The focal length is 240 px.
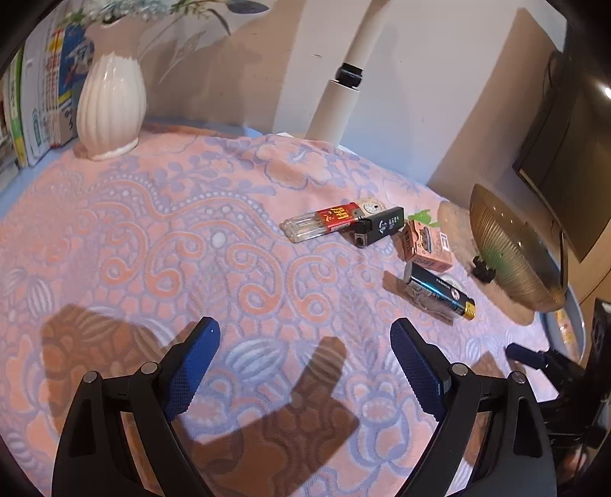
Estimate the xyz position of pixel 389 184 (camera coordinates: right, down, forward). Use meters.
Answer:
(0.121, -0.099, 0.302)

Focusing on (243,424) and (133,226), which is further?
(133,226)

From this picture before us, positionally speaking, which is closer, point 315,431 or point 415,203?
point 315,431

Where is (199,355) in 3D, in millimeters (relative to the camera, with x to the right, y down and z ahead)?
(-43, 42, 85)

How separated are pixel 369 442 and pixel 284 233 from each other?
0.530ft

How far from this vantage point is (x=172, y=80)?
0.880ft

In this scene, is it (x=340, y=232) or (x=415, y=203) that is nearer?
(x=340, y=232)

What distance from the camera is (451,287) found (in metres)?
0.171

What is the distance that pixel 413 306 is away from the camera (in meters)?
0.177

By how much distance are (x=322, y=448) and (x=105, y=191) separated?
0.254 meters

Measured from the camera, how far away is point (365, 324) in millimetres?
152

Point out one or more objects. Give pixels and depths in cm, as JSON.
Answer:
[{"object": "red label", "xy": [339, 216], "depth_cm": 20.2}]

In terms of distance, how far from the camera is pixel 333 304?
6.17 inches

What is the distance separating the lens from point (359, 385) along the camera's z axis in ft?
0.398

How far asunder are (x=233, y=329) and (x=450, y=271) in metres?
0.237

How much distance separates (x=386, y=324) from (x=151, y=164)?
0.263m

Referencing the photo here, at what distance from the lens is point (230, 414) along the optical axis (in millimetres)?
91

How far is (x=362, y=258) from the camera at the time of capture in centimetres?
19.6
